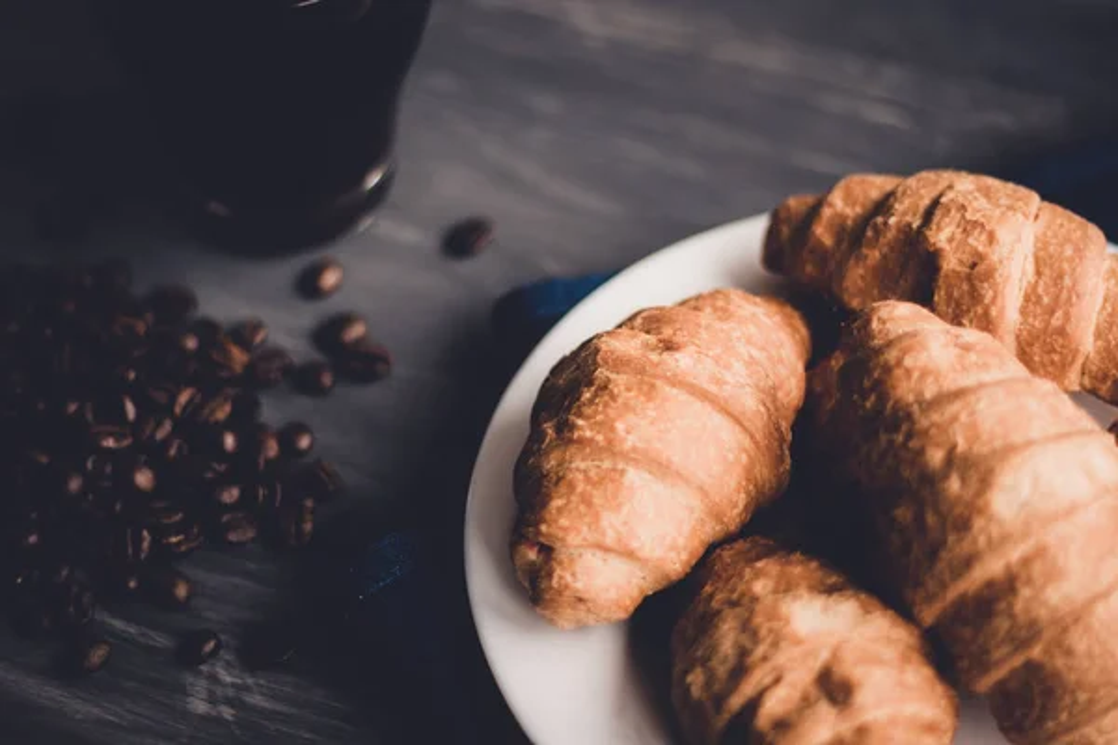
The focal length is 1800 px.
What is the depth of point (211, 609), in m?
0.476
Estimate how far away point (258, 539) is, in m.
0.486
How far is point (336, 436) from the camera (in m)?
0.508
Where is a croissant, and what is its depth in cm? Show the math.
Position in the image: (653, 451)
Opposite edges: (533, 600), (776, 302)
Size in pixels = √((776 - 533)² + (600 - 302)²) = 385 px
Real size ≈ 8.5 cm
Distance from the camera = focal length · real size / size in pixels = 1800 · 8.5 / 385 = 39.7 cm
